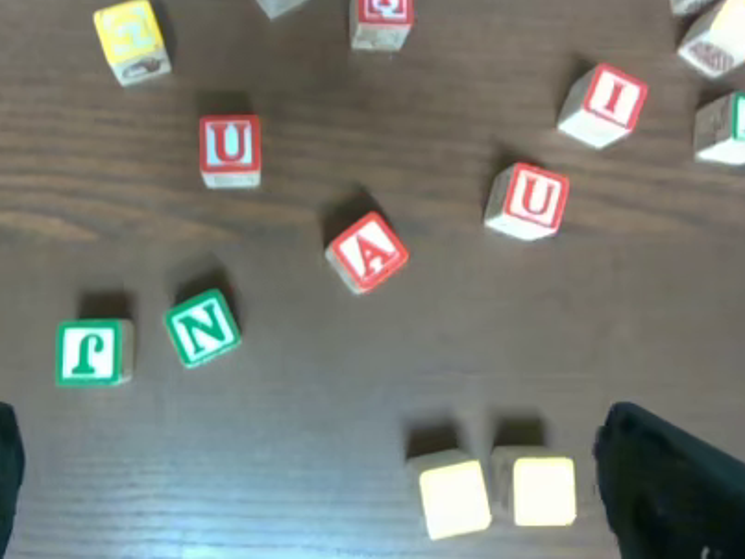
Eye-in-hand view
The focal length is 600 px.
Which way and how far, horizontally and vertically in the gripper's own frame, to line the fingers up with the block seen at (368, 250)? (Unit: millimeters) Right by 33 mm / down by 71 mm.
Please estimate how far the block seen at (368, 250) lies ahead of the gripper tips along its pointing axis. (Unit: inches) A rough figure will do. 8 in.
